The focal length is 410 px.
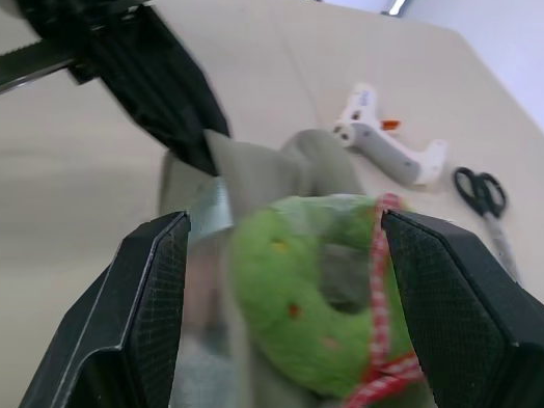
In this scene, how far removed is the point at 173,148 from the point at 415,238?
0.123 metres

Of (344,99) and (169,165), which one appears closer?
(169,165)

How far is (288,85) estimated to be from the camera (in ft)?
1.693

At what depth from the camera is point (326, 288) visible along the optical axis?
0.463 ft

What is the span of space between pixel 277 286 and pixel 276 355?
2.2cm

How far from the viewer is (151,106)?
0.168 metres

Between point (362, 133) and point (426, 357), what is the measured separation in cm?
38.8

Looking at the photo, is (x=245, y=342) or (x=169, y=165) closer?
(x=245, y=342)

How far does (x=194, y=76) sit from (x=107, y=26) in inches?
1.56

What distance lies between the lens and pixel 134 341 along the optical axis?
6.0cm

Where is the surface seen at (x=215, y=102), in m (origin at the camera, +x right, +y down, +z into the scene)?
(-0.025, -0.045, 0.181)

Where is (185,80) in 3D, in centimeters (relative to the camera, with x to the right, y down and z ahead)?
(-3.7, -5.3, 17.3)

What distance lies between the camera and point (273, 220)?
0.139 m

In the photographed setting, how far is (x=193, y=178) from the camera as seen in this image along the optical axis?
185 millimetres

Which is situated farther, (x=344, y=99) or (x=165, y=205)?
(x=344, y=99)

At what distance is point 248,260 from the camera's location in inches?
5.10

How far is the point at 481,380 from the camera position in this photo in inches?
2.54

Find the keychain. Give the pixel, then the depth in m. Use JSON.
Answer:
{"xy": [318, 309], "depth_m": 0.133}
